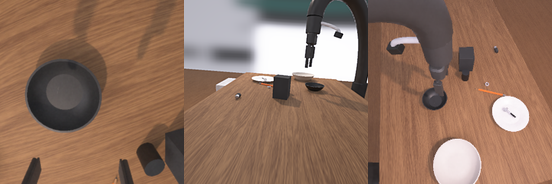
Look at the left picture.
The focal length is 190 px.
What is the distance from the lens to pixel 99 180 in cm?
32.3

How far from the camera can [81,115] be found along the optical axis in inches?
10.56

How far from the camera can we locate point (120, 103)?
0.930 ft

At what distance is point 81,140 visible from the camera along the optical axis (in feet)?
0.974

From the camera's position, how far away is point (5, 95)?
270 mm

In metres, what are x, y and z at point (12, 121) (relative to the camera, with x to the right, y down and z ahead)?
(-0.127, 0.048, 0.282)

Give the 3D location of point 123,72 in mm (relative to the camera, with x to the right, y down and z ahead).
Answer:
(46, -28, 270)

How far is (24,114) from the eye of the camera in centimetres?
27.9

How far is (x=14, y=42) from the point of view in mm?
249

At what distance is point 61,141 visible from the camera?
0.296 metres

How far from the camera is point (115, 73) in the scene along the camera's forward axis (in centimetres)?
27.0
